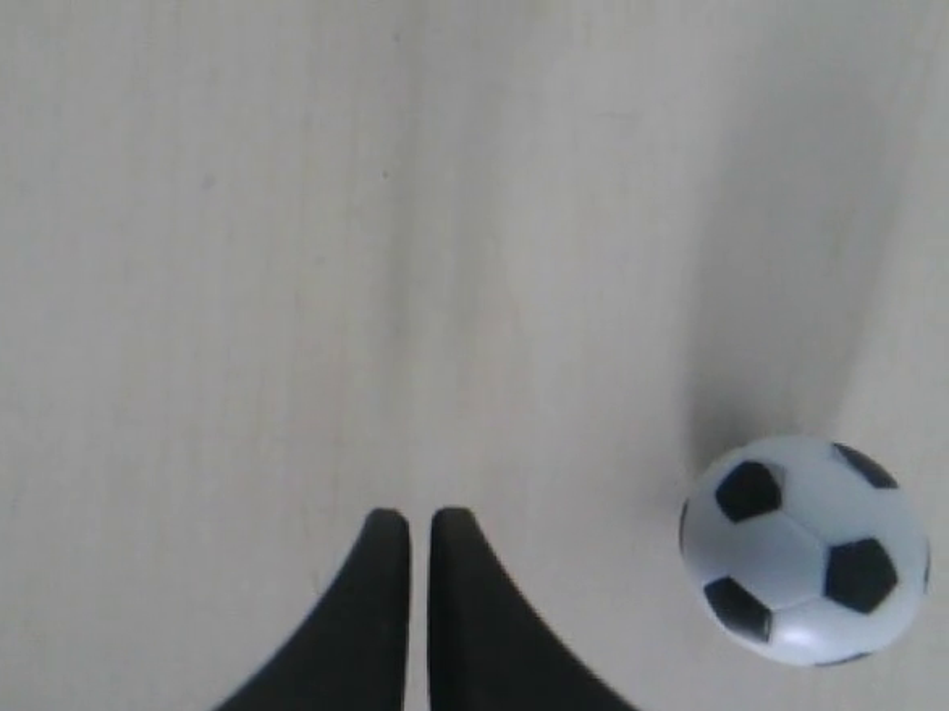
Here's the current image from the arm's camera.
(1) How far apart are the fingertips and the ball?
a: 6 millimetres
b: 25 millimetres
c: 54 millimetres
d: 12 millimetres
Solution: c: 54 millimetres
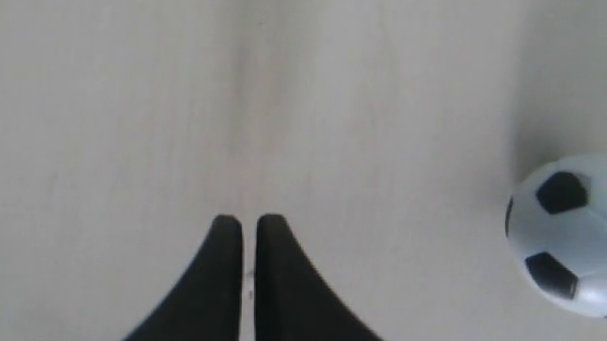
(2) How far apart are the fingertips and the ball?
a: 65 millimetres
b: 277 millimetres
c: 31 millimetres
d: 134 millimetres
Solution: a: 65 millimetres
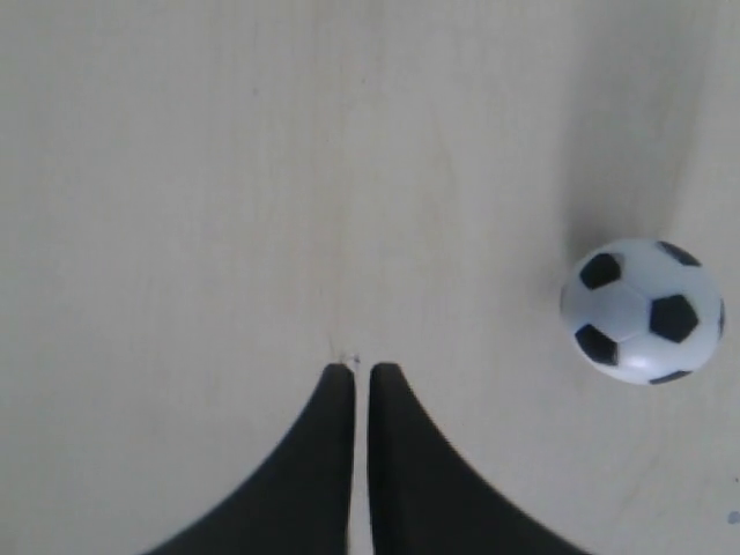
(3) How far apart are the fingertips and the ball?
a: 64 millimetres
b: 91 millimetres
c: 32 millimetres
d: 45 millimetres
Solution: a: 64 millimetres
